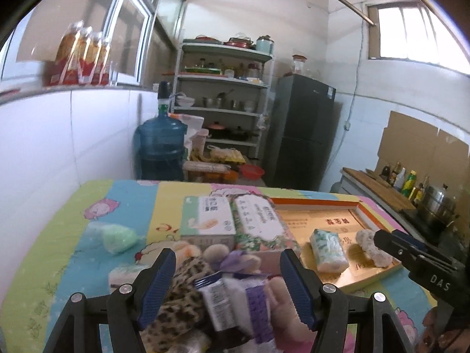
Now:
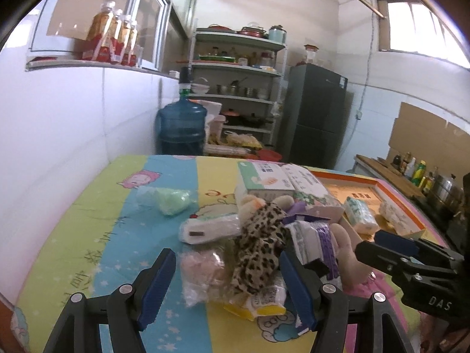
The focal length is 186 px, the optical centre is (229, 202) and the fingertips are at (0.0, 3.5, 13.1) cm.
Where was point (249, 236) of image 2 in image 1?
[171, 290]
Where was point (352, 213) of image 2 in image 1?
[318, 250]
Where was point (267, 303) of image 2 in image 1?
out of view
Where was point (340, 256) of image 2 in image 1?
[280, 313]
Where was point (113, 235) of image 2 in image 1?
[68, 269]
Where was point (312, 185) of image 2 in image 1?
[264, 223]
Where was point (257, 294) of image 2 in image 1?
[172, 350]
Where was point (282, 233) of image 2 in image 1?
[197, 295]
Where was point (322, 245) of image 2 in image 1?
[250, 308]
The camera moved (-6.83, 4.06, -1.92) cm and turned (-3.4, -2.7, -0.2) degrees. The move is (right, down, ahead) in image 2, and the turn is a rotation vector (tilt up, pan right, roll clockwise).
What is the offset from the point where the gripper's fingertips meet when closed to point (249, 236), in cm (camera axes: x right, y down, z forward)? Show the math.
In image 1: (171, 290)
Lens distortion: too large to triangulate
Depth ≈ 18.4 cm
Right of the camera = (x − centre x) × depth / focal length = (249 − 229) × 18.4 / 186 = 2.0 cm
Down from the camera = (y − centre y) × depth / focal length = (236 − 202) × 18.4 / 186 = 3.4 cm
From the fingertips = (right, down, depth) − fingertips = (2.0, 3.4, 18.4) − (0.0, 3.5, 13.1) = (2.0, -0.1, 5.3) cm
Between the fingers? no
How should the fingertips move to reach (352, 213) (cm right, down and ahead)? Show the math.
In image 1: (318, 250)
Lens distortion: too large to triangulate
Depth ≈ 27.5 cm
Right of the camera ≈ 21.8 cm
Down from the camera ≈ 1.9 cm
From the fingertips = (right, down, depth) − fingertips = (21.8, 1.9, 27.5) − (0.0, 3.5, 13.1) = (21.8, -1.6, 14.4) cm
Between the fingers? no
